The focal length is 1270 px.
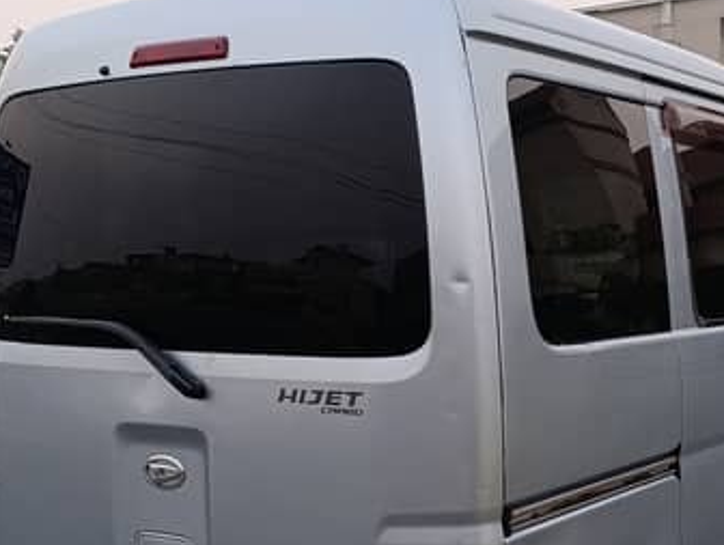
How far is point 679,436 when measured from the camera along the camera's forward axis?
137 inches

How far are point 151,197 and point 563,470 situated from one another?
1.20 meters

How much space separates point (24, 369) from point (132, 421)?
1.28 feet

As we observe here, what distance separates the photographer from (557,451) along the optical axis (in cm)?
290

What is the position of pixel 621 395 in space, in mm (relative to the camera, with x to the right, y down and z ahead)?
(661, 310, 3172)

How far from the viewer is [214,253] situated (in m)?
3.09

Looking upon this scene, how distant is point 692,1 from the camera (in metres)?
42.4

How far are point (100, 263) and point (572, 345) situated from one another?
3.92 feet

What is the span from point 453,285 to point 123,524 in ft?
3.50

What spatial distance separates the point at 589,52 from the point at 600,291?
642mm

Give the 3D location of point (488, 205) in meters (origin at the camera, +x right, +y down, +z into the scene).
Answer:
(0.28, -0.15, 2.78)

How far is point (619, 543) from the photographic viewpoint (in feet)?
10.4

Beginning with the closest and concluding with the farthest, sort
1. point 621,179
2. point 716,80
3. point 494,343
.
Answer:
point 494,343 < point 621,179 < point 716,80

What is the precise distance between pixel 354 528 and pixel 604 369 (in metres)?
0.77

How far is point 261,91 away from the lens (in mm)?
3067

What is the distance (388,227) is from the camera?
2843mm

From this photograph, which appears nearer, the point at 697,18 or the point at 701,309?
the point at 701,309

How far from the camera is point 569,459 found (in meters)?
2.95

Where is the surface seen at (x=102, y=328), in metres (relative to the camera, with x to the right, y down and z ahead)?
(-0.62, 0.14, 3.20)

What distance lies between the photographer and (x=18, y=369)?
3.36 metres

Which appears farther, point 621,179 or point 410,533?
point 621,179

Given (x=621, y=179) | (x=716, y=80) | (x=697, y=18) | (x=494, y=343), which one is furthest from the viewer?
(x=697, y=18)
